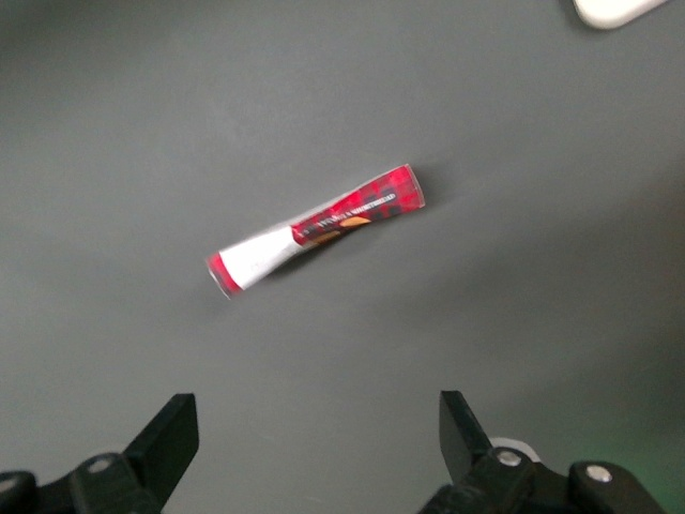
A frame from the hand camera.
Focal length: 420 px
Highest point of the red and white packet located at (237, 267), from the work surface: 4.3 inches.
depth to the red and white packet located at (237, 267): 15.0 inches.
